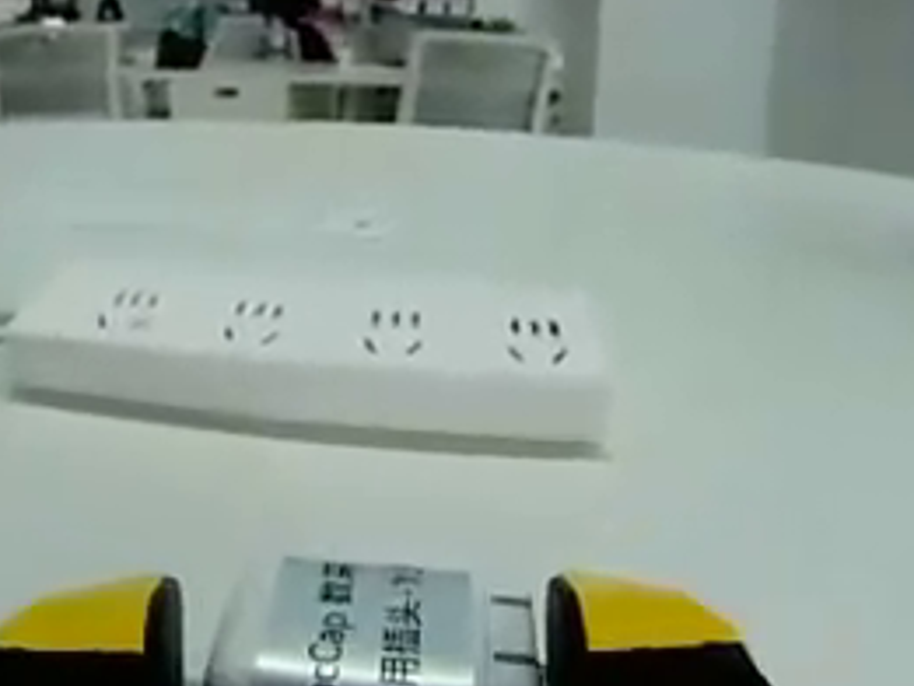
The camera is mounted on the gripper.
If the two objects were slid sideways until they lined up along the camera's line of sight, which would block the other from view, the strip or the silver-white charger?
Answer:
The silver-white charger.
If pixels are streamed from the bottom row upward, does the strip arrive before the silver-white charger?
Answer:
No.
